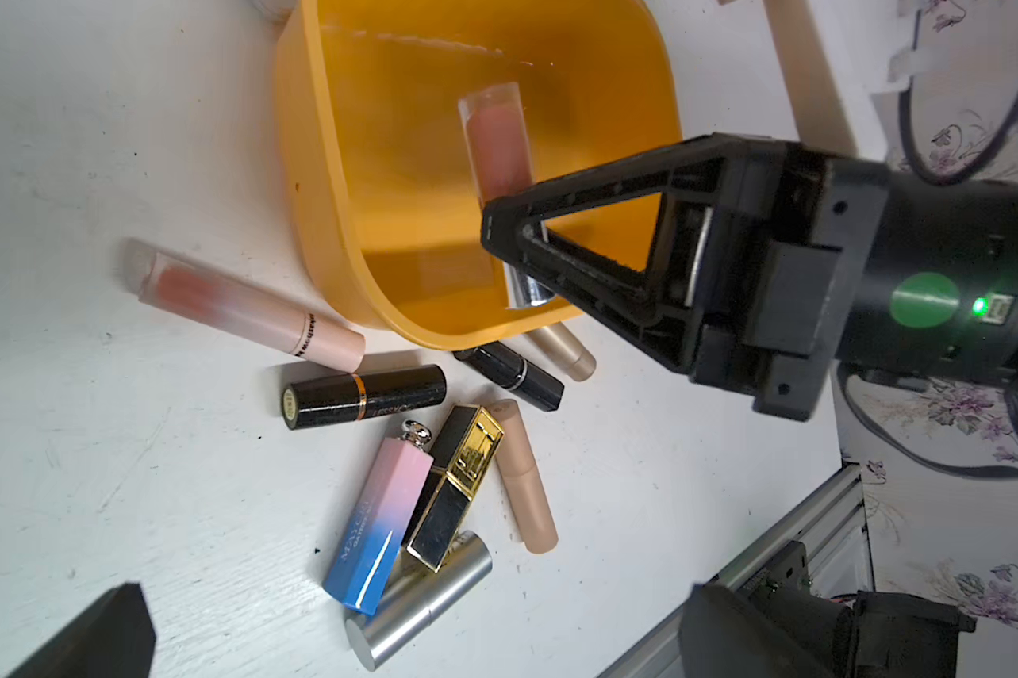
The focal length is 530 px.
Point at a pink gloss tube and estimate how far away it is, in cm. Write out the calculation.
Location: (185, 289)
Opposite edges: (147, 275), (364, 353)
Size in the image = √((364 − 147)² + (353 − 275)²) = 231 px
Real size ≈ 9.0 cm
Depth = focal length × real size ÷ size in the image = 530 × 9.0 ÷ 231 = 20.6 cm
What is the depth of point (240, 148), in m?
0.229
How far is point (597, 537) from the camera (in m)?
0.357
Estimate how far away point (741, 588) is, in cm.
46.4
